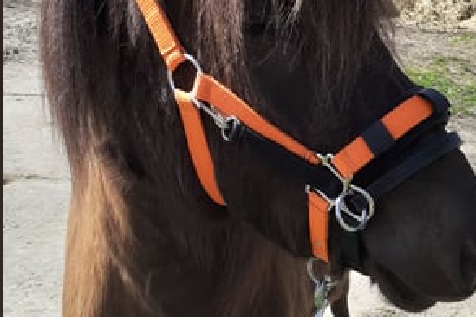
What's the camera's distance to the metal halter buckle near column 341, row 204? 43.0 in.
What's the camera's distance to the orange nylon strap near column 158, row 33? 44.0 in.
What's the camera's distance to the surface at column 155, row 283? 53.7 in.
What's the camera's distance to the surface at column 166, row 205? 51.1 in.
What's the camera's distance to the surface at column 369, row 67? 44.9 in.
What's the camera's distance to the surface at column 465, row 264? 43.3 in.
